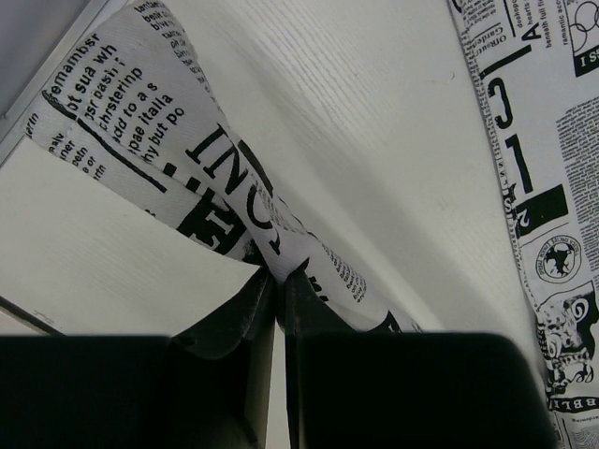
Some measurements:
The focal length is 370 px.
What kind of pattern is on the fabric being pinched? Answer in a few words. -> Newspaper-style printed text
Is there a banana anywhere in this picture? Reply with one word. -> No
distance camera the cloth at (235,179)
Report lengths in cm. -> 11.3
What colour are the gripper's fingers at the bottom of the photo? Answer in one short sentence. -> The gripper's fingers are black.
